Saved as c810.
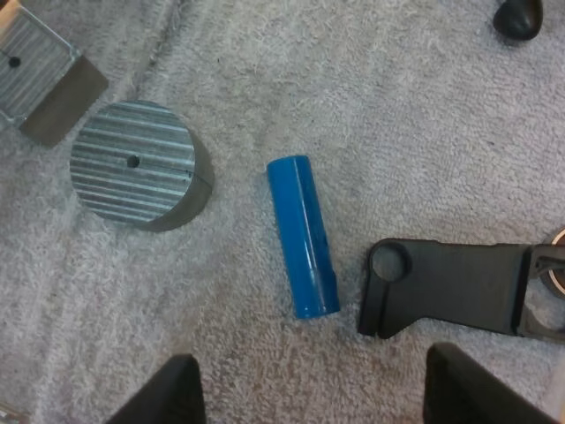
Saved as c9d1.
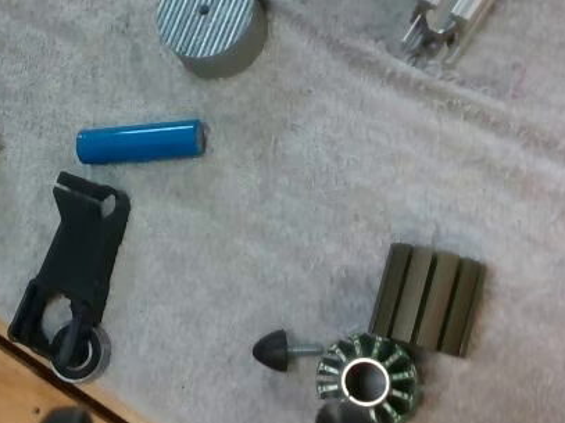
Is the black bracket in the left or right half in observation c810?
right
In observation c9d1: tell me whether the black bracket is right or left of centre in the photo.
left
